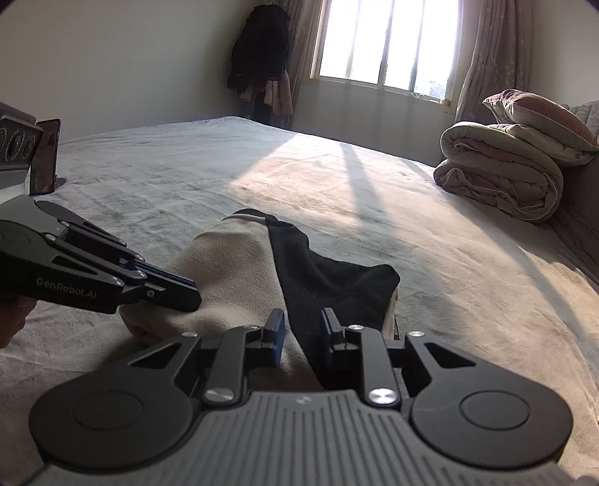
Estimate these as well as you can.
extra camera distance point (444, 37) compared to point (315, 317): 5.3 ft
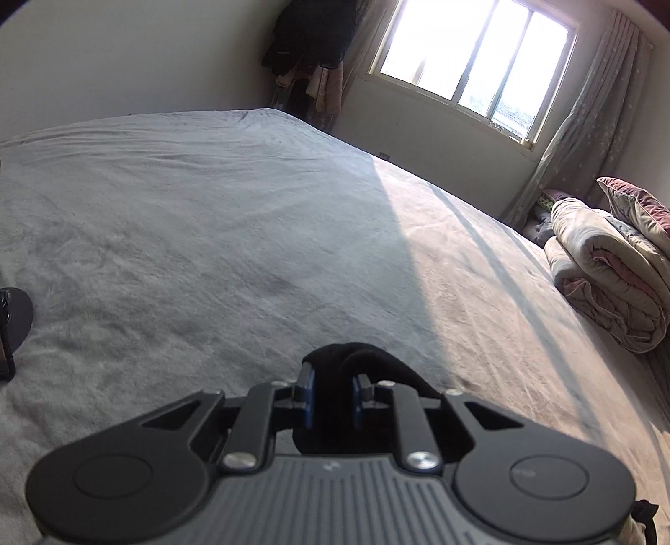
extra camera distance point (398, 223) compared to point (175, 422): 1.9 ft
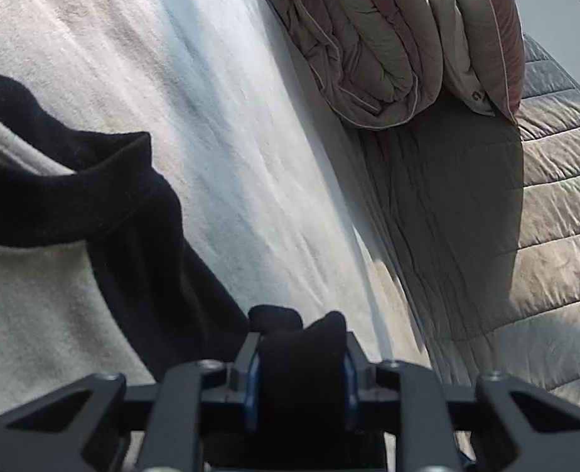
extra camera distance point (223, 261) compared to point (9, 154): 0.4 ft
